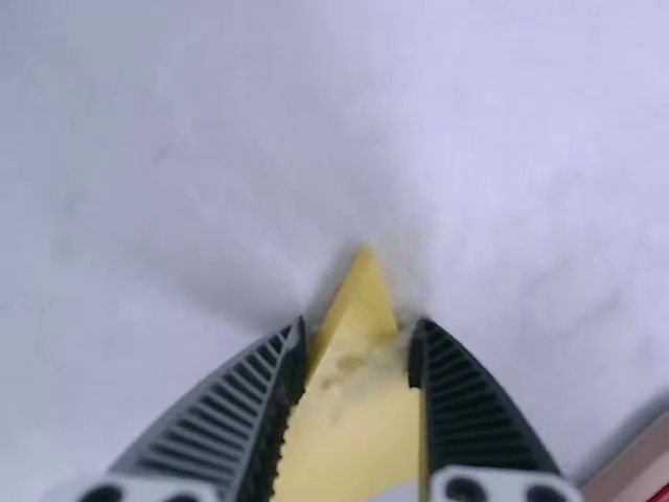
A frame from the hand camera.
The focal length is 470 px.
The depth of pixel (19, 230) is 4 inches.
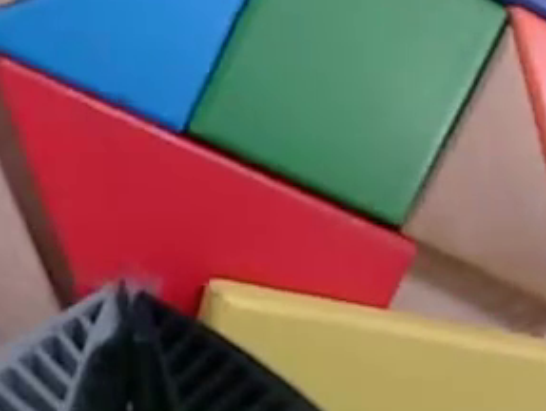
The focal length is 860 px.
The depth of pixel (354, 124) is 5 inches.
